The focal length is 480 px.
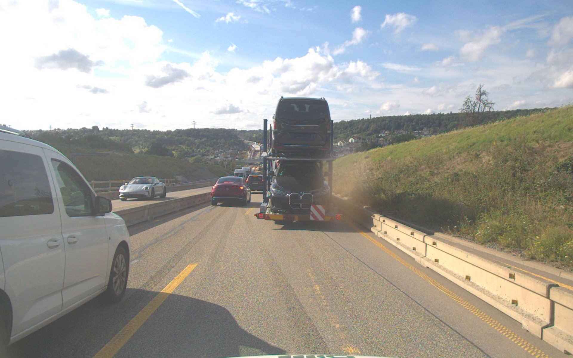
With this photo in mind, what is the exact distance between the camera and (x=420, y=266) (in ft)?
27.7

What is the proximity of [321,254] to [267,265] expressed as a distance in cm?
162

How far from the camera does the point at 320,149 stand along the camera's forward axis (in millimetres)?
14538

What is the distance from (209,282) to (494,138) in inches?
1329

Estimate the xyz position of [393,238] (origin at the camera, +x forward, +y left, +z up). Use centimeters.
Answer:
(1116, -238, -138)

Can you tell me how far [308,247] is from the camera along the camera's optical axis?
1058 centimetres

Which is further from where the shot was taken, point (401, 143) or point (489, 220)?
point (401, 143)

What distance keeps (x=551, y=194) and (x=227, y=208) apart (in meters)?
13.7

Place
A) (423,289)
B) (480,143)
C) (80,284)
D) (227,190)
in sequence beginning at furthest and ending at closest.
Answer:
(480,143) > (227,190) > (423,289) > (80,284)

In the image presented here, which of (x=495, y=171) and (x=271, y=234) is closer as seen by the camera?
(x=271, y=234)

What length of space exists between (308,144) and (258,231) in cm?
296

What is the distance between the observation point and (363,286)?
22.0 ft

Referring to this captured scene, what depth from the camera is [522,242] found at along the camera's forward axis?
33.1 ft

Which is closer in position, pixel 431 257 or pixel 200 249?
pixel 431 257

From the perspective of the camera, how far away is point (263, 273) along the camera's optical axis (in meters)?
7.61

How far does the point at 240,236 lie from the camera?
12085 millimetres

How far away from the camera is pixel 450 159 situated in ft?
118

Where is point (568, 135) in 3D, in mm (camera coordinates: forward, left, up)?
(25673, -14776, 2078)

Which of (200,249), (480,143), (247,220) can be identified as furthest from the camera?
(480,143)

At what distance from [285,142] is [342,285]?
26.5ft

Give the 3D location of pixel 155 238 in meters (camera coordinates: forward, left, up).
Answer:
(11.56, 3.27, -1.43)

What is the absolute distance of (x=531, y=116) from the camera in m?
35.6

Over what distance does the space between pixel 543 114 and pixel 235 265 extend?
108 ft
